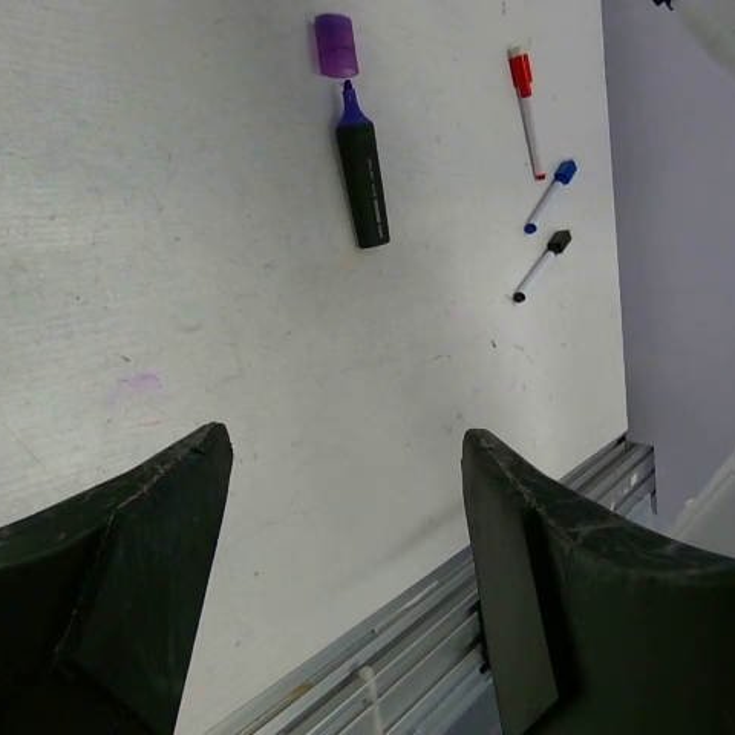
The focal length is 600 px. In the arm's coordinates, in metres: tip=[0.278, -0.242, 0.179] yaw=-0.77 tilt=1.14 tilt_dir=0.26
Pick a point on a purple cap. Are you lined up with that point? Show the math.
Purple cap: pixel (334, 29)
Spot straight below the gripper: (73, 414)
Error right in the picture ≈ 0.133 m
Error up in the picture ≈ 0.218 m
Picture right, in the arm's axes = (cos(yaw), sin(yaw)) = (cos(-0.77), sin(-0.77)) = (0.718, -0.696)
Picture up, in the arm's axes = (-sin(yaw), cos(yaw)) = (0.696, 0.718)
Move = error right × picture right + error up × picture up = 0.133 × (0.718, -0.696) + 0.218 × (0.696, 0.718) = (0.247, 0.064) m
Target = tip + move = (0.278, -0.242) + (0.247, 0.064) = (0.525, -0.178) m
Distance to move = √(0.247² + 0.064²) = 0.255 m
Lined up (within 0.02 m)? 0.255 ≥ 0.02, so no
